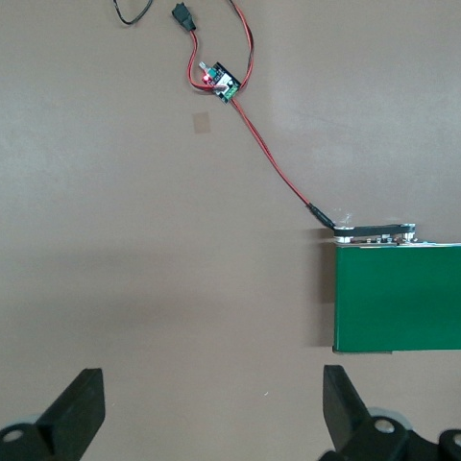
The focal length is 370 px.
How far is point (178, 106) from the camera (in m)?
0.543
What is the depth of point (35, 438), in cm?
10.2
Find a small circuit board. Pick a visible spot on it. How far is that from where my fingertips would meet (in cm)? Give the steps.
Where the fingertips would meet: at (215, 375), depth: about 16.4 cm
Small circuit board: at (218, 76), depth: about 52.9 cm
Ahead = object depth - fingertip depth = 52.9 - 16.4 = 36.5 cm
Right of the fingertips: about -1.9 cm
Down from the fingertips: about -28.8 cm
Straight-line distance = sqrt(ahead^2 + right^2 + down^2) = sqrt(36.5^2 + (-1.9)^2 + (-28.8)^2) = 46.5 cm
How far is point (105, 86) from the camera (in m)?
0.540
